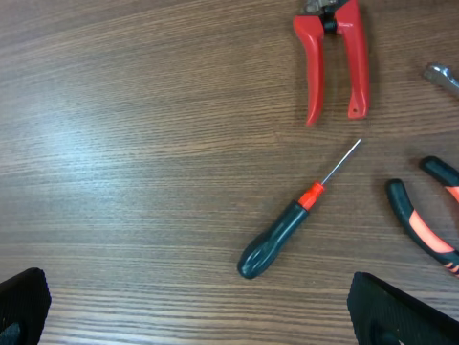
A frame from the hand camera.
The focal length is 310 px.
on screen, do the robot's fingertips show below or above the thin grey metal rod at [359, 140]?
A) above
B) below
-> B
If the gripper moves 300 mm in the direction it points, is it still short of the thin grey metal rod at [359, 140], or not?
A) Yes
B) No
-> B
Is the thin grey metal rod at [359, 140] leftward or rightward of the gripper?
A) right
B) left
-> A
